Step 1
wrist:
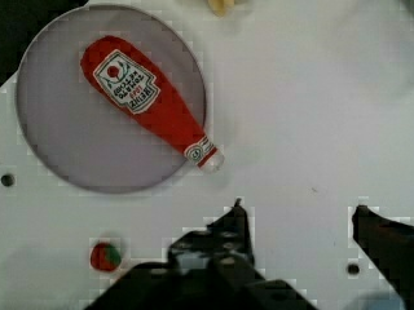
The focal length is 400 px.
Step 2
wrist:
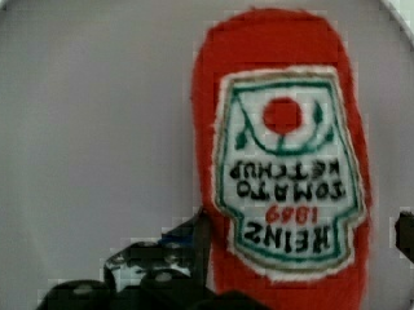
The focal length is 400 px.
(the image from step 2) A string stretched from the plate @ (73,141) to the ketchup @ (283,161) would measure 0.10 meters.
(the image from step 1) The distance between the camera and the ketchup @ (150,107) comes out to 0.47 meters.
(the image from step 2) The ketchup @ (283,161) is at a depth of 0.15 meters.
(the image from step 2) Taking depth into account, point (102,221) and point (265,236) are 0.08 meters apart.
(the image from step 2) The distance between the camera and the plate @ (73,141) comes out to 0.19 meters.
